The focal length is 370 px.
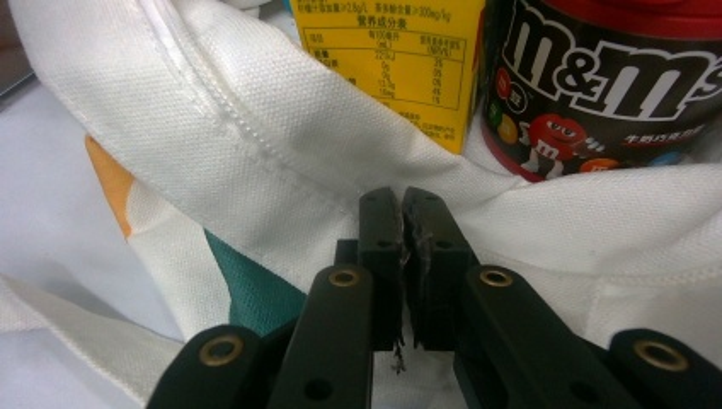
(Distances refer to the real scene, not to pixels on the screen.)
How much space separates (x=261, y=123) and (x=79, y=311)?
0.072 m

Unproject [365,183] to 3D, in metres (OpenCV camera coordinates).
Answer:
(0.001, -0.005, 0.096)

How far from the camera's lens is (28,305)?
10.2cm

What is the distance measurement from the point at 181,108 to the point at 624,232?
0.380 feet

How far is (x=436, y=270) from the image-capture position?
0.070m

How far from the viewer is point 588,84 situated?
88 millimetres

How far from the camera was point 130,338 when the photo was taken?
95mm

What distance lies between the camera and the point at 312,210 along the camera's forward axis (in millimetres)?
98

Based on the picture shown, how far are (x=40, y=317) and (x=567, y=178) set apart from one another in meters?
0.150

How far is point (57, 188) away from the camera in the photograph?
5.92 inches

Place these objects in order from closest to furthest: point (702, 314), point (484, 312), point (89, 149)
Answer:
point (484, 312)
point (702, 314)
point (89, 149)

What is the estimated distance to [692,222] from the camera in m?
0.095

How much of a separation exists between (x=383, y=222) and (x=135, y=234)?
0.095 m

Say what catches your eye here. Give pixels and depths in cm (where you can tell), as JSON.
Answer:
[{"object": "white cloth", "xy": [281, 135], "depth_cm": 8.8}, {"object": "can", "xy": [608, 80], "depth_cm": 8.5}, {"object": "carton", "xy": [387, 58]}]

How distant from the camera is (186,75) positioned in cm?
8.2

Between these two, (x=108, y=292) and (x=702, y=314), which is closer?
(x=702, y=314)

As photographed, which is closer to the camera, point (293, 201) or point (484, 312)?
point (484, 312)

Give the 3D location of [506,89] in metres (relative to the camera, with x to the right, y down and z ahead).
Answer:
(0.044, -0.035, 0.111)
